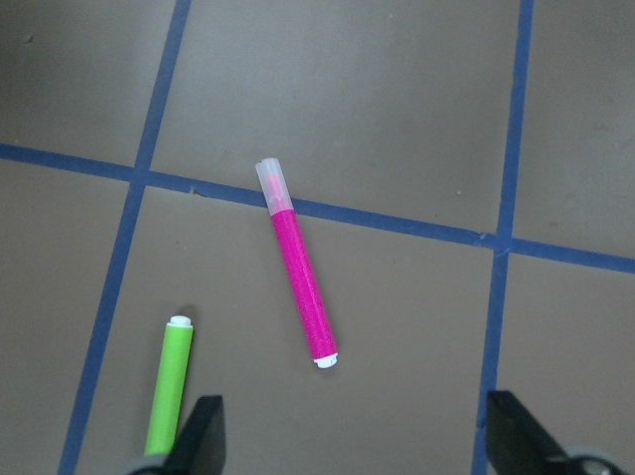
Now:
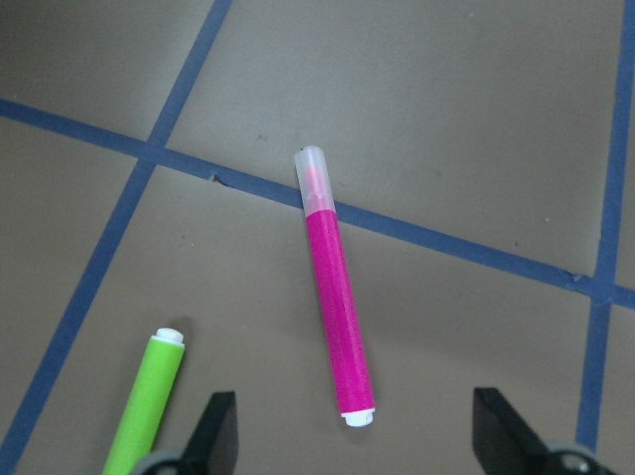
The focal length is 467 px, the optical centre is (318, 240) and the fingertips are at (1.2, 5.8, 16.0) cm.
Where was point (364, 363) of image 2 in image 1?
[326, 323]
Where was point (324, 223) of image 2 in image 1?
[285, 221]
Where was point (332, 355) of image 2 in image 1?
[303, 319]
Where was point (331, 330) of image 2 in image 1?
[300, 301]
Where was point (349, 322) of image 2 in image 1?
[312, 294]
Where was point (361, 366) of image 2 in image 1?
[325, 325]
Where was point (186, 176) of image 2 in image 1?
[171, 193]
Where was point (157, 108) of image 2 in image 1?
[138, 136]
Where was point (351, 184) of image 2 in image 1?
[304, 183]
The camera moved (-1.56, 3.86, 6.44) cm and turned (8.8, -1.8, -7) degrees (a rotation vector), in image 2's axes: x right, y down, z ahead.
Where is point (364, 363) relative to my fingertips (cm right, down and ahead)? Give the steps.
Same point in image 1: (326, 323)
Lens distortion: small
Without the rotation = (326, 323) rotated by (-8.8, 1.8, 7) degrees = (326, 401)
Shift in x = 326 - 364 = -38 px
Pixels from centre = 326 - 318 = 8 px
Depth = (focal length * move right - pixels from centre * move ahead) / shift = (467 * (-1.56) - 8 * 6.44) / (-38) = (-728.52 - 51.52) / (-38) = -780.04 / (-38) = 20.5 cm
Right of the camera = (x - centre x) * depth / focal length = (364 - 318) * 20.5 / 467 = 2.0 cm
Down from the camera = (y - centre y) * depth / focal length = (363 - 240) * 20.5 / 467 = 5.4 cm
Offset = (right, down, depth) - fingertips = (2.0, 5.4, 20.5) - (1.2, 5.8, 16.0) = (0.8, -0.4, 4.5) cm
Between the fingers? no
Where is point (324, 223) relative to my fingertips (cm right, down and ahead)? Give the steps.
Same point in image 1: (285, 221)
Lens distortion: small
Without the rotation = (285, 221) rotated by (-8.8, 1.8, 7) degrees = (298, 290)
Shift in y = 290 - 223 = 67 px
Pixels from centre = 290 - 240 = 50 px
Depth = (focal length * move down - pixels from centre * move ahead) / shift = (467 * 3.86 - 50 * 6.44) / 67 = (1802.62 - 322) / 67 = 1480.62 / 67 = 22.1 cm
Right of the camera = (x - centre x) * depth / focal length = (324 - 318) * 22.1 / 467 = 0.3 cm
Down from the camera = (y - centre y) * depth / focal length = (223 - 240) * 22.1 / 467 = -0.8 cm
Offset = (right, down, depth) - fingertips = (0.3, -0.8, 22.1) - (1.2, 5.8, 16.0) = (-0.9, -6.6, 6.1) cm
Between the fingers? no
